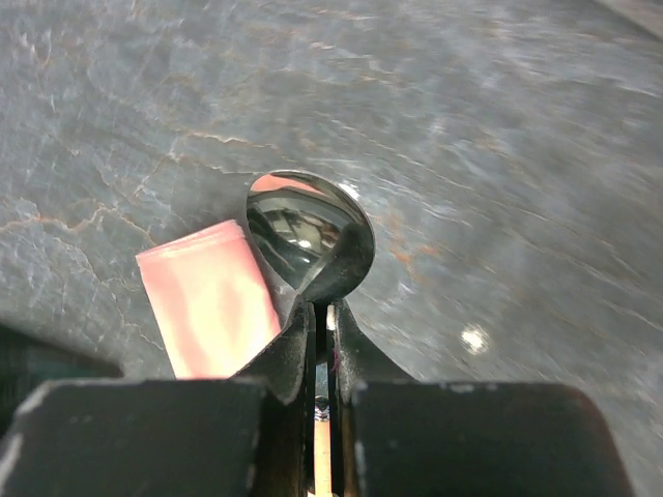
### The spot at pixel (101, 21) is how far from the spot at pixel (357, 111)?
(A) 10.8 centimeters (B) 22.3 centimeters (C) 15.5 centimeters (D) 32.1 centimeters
B

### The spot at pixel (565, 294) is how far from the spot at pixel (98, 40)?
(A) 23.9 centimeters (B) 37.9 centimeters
B

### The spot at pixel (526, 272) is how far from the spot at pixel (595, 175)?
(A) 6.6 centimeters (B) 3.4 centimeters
A

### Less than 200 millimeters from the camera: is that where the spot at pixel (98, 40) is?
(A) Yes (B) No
B

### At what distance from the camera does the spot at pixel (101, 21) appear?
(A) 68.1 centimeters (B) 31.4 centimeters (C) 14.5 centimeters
B

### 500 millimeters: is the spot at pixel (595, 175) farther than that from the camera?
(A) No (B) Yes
A

